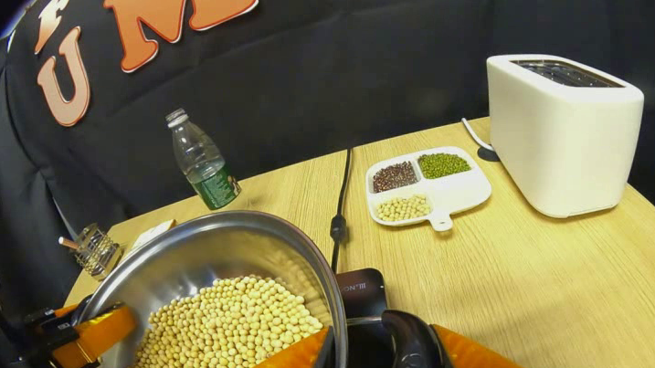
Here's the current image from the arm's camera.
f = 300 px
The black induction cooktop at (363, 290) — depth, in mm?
It's 205 millimetres away.
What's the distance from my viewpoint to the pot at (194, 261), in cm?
Looks like 23.8 centimetres.
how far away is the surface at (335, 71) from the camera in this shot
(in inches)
Roughly 21.4 inches.
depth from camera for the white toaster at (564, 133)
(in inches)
Depth: 7.0 inches.
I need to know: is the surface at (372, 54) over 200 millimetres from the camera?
Yes
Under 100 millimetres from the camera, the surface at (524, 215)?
No
